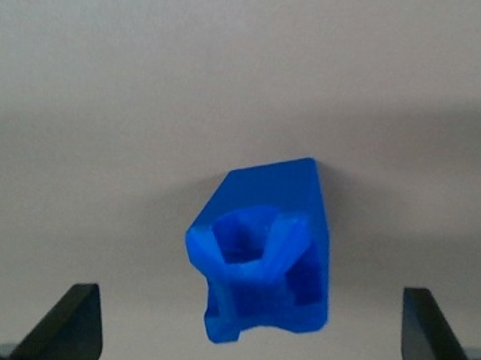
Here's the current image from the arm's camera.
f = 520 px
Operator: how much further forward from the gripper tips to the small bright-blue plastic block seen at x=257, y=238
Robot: 3.8 cm more.
